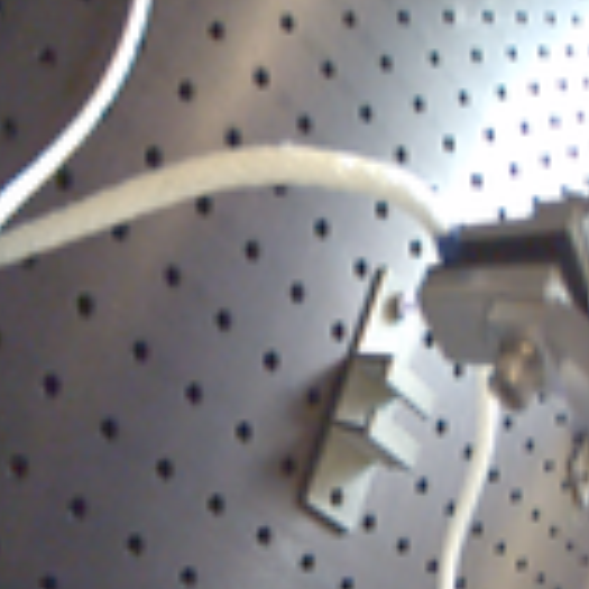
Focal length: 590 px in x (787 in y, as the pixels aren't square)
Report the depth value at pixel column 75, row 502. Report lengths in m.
0.220 m from the camera.
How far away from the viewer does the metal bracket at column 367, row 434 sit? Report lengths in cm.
Around 24.0 cm.
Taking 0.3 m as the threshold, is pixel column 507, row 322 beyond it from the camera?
No
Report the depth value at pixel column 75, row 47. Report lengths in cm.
It's about 20.7 cm away.
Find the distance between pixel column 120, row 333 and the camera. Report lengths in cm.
21.6 cm from the camera.
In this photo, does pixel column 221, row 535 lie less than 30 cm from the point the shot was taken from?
Yes
